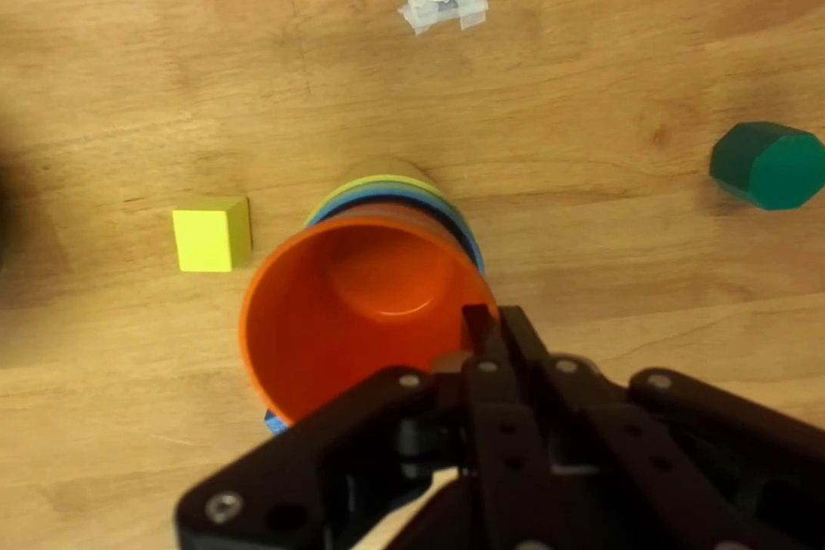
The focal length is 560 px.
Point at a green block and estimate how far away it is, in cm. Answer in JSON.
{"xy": [773, 166], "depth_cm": 26.9}
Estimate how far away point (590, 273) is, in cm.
33.4
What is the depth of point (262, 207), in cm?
31.5
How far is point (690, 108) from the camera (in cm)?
29.5
